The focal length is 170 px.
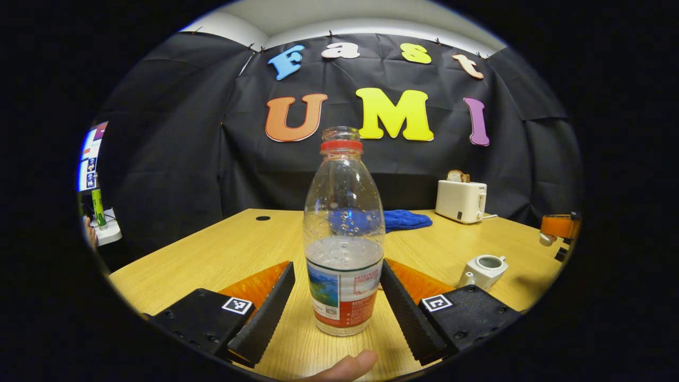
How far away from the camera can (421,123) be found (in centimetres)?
62.0

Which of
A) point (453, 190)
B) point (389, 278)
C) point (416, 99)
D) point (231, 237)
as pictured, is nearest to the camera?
point (389, 278)

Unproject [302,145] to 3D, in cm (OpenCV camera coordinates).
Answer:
(-15.2, -22.7, 66.6)

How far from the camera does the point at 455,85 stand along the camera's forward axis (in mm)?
547

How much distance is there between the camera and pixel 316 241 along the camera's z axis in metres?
0.100

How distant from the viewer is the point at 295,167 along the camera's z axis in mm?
667

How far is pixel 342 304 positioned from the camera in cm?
9.4

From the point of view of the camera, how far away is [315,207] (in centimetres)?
10.4

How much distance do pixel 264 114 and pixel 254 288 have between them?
812 mm

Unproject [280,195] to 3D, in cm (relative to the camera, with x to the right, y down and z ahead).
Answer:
(-25.1, 1.3, 68.8)

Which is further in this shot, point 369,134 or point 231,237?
point 369,134

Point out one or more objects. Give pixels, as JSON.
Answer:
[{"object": "white teapot", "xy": [483, 269]}, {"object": "screen", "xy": [87, 164]}, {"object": "clear water bottle", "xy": [344, 239]}, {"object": "small white lid", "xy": [543, 239]}]

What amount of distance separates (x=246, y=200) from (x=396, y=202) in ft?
2.203

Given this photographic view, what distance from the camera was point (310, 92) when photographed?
660 millimetres

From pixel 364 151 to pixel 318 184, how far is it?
0.602 m

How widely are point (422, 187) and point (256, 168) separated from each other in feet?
2.397

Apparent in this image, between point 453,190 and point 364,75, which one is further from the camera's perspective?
point 364,75

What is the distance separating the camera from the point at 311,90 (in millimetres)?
660
